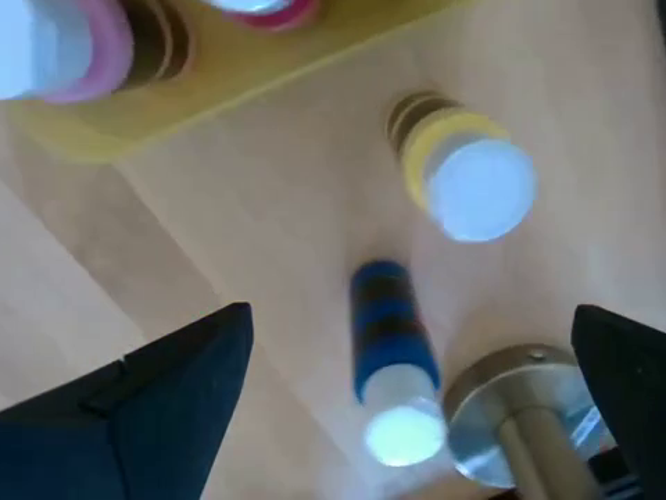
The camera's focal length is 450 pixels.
compared to the dark blue small bottle at (391, 364), the metal stand at (516, 415) is more to the right in this shot.
From the camera's view, the yellow small bottle at (468, 170) is located, with respect to the hand, on the right.
Considering only the image's vertical axis, the way the yellow small bottle at (468, 170) lies from the metal stand at (516, 415) is up.
